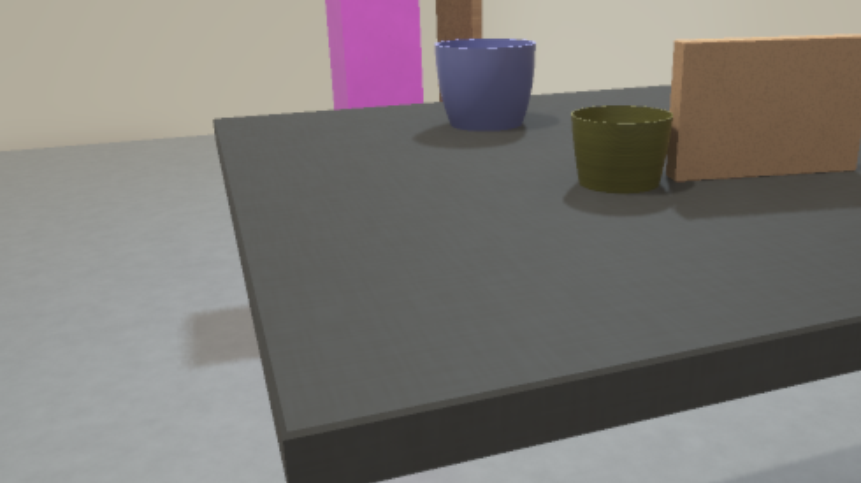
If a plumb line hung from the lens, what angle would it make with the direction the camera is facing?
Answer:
~71°
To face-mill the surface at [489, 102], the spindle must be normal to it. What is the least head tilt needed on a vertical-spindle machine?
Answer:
~78°
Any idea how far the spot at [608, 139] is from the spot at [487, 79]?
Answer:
~9.4 inches
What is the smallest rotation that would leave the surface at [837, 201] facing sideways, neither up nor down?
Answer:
~90°
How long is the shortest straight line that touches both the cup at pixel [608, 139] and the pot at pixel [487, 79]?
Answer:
~6.8 inches
